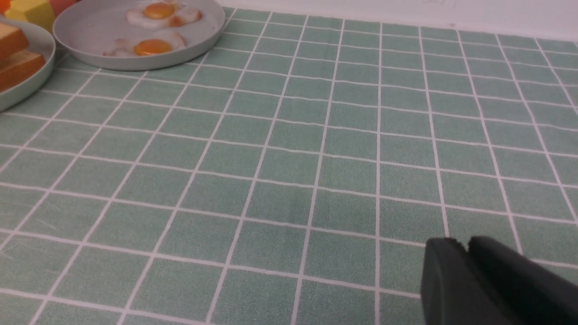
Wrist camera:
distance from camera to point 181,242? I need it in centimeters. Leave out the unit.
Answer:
27.6
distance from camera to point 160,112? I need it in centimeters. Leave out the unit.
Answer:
38.1
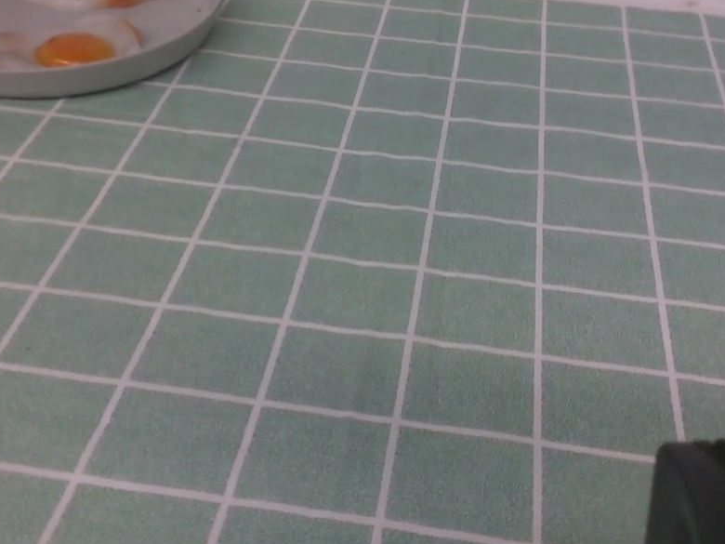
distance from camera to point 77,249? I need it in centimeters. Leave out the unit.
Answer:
35.1
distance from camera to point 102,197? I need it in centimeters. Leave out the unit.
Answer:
37.8
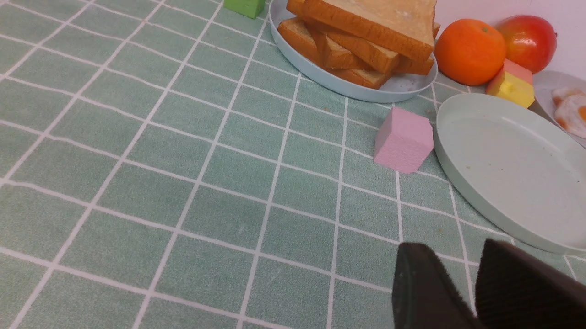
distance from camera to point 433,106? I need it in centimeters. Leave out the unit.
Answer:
43.5
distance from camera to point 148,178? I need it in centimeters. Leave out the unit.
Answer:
25.7
